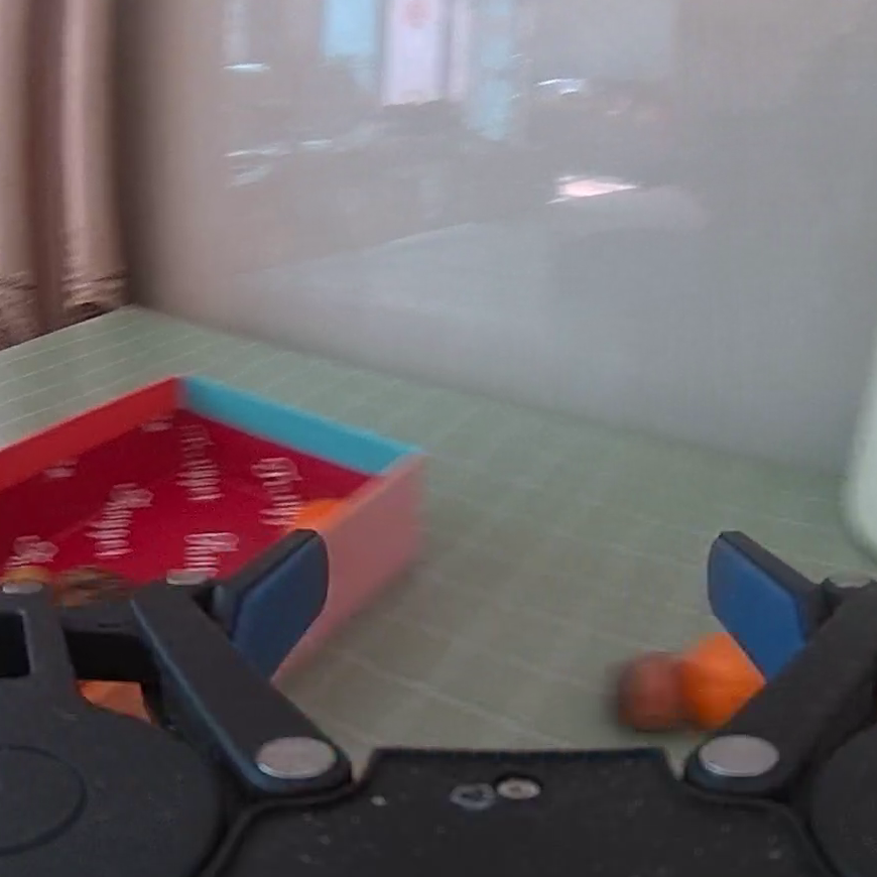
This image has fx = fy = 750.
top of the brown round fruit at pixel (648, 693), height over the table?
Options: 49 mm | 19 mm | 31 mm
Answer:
31 mm
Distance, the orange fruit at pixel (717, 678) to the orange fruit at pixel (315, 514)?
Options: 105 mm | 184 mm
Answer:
184 mm
